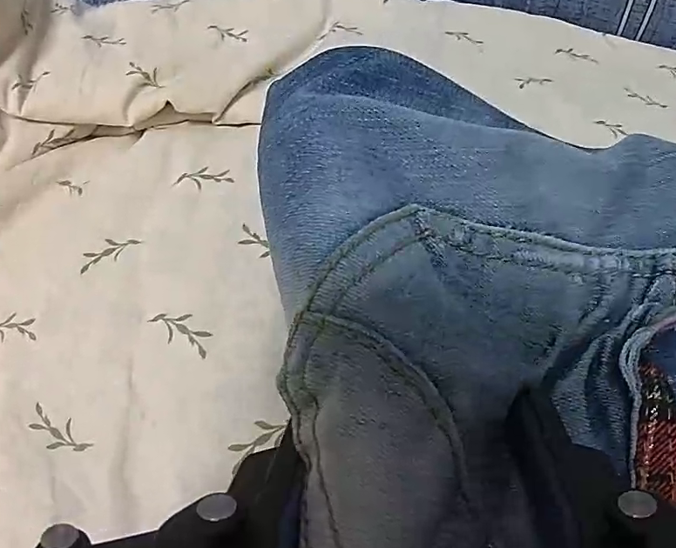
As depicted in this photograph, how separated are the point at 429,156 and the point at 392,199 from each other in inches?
0.71

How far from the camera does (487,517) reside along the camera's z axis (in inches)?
3.53

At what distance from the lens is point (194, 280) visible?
0.637ft

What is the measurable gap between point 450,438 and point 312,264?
0.05 meters

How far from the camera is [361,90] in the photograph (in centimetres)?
14.7

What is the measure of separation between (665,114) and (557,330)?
0.20 m

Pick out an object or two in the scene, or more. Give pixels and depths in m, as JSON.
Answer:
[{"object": "cream leaf-print quilt", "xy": [10, 333], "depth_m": 0.180}]

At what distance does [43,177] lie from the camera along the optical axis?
8.77 inches

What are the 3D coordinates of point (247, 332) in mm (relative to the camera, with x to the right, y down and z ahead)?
(-31, 20, 181)

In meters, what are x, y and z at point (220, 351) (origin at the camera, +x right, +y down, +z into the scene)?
(-0.040, 0.026, 0.177)

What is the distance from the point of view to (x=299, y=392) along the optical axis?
105 millimetres

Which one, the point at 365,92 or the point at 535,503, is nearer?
the point at 535,503

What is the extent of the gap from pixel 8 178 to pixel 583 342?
0.24 m

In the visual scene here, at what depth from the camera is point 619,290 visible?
4.66 inches

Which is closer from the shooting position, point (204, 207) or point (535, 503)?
point (535, 503)

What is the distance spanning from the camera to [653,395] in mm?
102

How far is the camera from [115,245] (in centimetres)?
20.4

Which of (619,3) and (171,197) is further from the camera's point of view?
(619,3)
